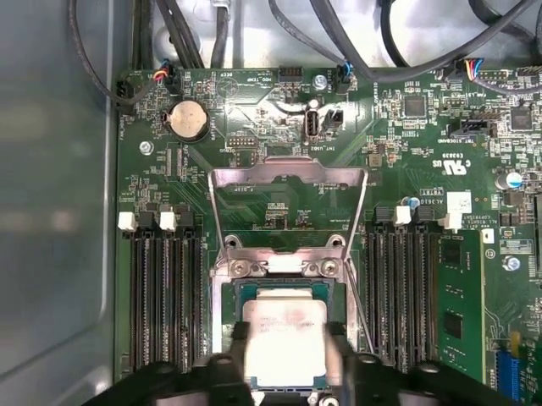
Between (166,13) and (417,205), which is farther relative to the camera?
(166,13)

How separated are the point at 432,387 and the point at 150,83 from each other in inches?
6.72

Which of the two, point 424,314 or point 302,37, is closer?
point 302,37

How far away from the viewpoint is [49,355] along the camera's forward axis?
5.12 inches

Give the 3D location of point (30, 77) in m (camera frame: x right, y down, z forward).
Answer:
(-0.086, -0.047, 0.120)

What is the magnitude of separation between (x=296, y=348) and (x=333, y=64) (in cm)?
15.8

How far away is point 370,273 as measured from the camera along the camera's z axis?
0.176m

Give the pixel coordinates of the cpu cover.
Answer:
[288,173]

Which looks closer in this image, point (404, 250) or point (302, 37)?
point (302, 37)

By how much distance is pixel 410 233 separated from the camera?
0.566 ft

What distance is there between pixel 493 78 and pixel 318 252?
0.136m

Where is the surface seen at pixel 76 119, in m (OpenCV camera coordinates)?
(-0.086, -0.039, 0.149)

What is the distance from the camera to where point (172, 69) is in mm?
169

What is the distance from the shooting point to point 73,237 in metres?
0.146

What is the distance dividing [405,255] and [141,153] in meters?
0.150

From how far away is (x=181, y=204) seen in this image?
180 mm

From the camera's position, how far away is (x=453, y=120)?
0.181 m

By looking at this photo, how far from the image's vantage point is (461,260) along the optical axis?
0.504ft
